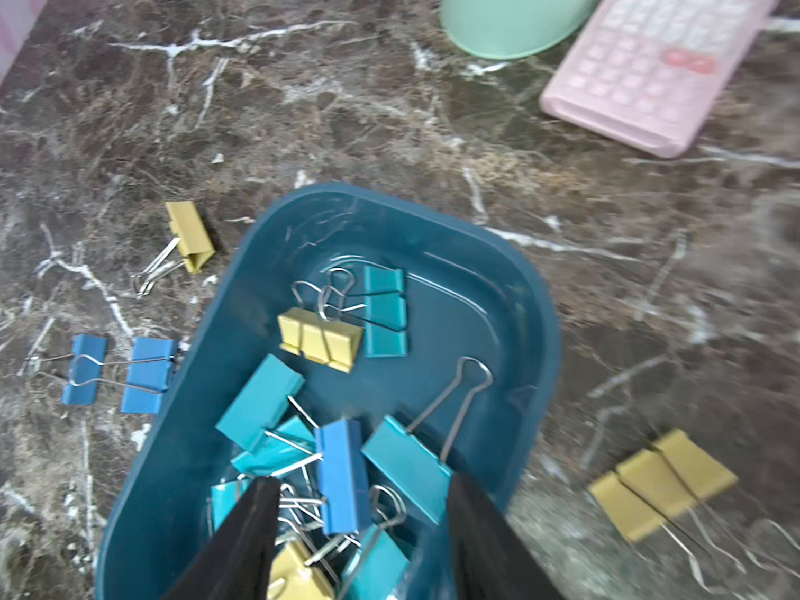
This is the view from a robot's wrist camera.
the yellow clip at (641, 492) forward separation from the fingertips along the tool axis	4.8 centimeters
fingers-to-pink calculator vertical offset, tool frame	Up: 10.9 centimeters
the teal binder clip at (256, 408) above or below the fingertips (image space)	Above
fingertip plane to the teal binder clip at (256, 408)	10.0 centimeters
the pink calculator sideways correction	Right: 16.8 centimeters
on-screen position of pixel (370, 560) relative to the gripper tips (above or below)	Below
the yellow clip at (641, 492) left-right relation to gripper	Right
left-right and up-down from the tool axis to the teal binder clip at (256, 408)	Left: 6.2 centimeters and down: 6.5 centimeters
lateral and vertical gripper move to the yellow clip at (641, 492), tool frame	Right: 13.2 centimeters and down: 6.3 centimeters
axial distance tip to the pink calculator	17.8 centimeters
